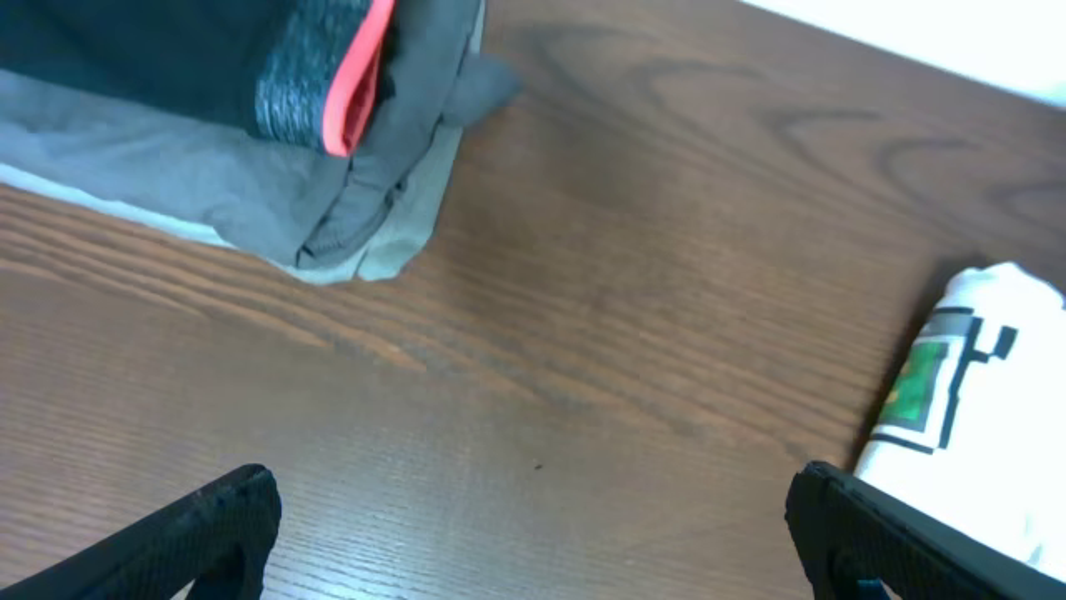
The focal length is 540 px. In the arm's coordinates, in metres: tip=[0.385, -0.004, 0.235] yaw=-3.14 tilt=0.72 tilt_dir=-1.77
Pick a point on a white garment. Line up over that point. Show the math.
White garment: at (963, 459)
Going straight down, the gripper lands at: (462, 452)
Error right in the picture ~ 0.309 m
Error up in the picture ~ -0.001 m
Picture right, in the arm's axes = (cos(yaw), sin(yaw)) = (cos(-3.14), sin(-3.14)) = (-1.000, -0.002)
Picture up, in the arm's axes = (-sin(yaw), cos(yaw)) = (0.002, -1.000)
Move = error right * picture right + error up * picture up = 0.309 * (-1.000, -0.002) + (-0.001) * (0.002, -1.000) = (-0.309, 0.000) m
Goal = tip + move = (0.385, -0.004) + (-0.309, 0.000) = (0.076, -0.004) m
Distance to move = sqrt((-0.309)**2 + 0.000**2) = 0.309 m
Already lined up (within 0.02 m)? 0.309 >= 0.02, so no
